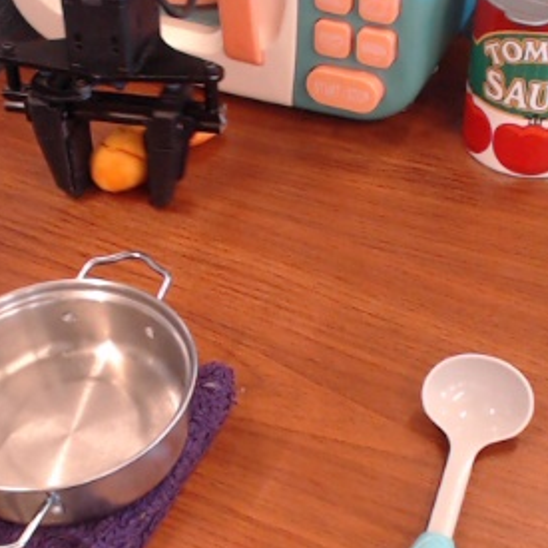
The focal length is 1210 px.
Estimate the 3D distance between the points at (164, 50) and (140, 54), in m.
0.01
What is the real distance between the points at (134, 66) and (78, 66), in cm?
2.4
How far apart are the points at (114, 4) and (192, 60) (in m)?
0.04
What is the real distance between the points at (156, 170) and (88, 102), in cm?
4.2
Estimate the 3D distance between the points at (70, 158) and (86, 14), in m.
0.08
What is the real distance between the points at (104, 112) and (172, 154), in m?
0.04
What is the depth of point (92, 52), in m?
0.51
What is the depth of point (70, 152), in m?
0.56
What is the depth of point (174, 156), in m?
0.54
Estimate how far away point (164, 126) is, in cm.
52.6
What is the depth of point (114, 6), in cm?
49.6
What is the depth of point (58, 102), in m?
0.54
